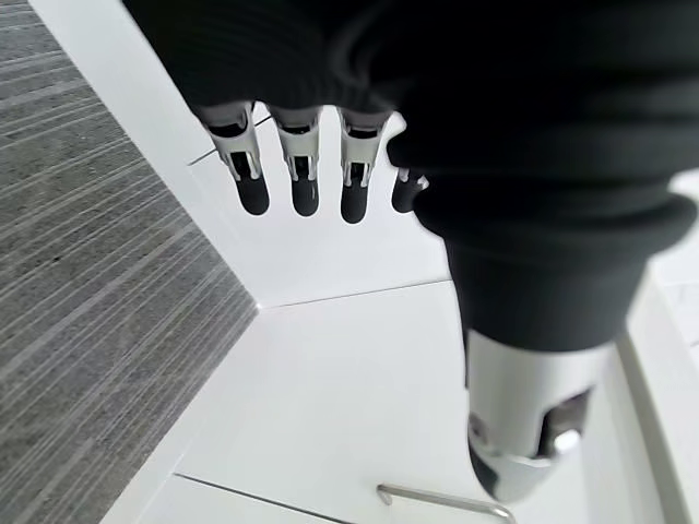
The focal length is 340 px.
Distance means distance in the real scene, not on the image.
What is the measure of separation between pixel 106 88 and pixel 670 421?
3.177 ft

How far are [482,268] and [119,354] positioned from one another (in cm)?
73.1

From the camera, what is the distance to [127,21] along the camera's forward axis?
56.3 centimetres

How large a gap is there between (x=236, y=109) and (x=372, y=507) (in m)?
0.41

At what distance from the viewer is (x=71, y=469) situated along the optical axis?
537 mm

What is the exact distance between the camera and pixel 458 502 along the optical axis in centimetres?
33.6

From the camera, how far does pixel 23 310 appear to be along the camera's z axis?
1.723 ft

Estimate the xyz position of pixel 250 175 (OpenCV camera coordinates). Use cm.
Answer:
(-4.7, -5.0, 15.8)

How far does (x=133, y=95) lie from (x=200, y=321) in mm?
464

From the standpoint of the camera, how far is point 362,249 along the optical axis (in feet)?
2.27

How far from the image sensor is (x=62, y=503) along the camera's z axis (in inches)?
20.44

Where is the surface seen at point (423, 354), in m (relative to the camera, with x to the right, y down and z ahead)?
(0.112, 0.112, 0.527)

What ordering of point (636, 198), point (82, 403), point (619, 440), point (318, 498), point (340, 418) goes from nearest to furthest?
point (636, 198), point (619, 440), point (318, 498), point (340, 418), point (82, 403)

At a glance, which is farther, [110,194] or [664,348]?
[110,194]

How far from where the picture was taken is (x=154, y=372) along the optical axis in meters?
0.67

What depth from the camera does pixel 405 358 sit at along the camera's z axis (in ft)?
1.76

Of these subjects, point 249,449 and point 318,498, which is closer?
point 318,498

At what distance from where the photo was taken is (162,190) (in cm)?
74.7

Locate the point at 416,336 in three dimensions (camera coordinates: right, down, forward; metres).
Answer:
(0.108, 0.091, 0.563)

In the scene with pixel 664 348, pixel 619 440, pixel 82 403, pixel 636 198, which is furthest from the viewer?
pixel 82 403

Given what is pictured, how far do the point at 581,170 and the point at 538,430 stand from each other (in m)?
0.05

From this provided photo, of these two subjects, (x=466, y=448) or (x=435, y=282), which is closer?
(x=466, y=448)

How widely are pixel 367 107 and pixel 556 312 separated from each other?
0.06 meters
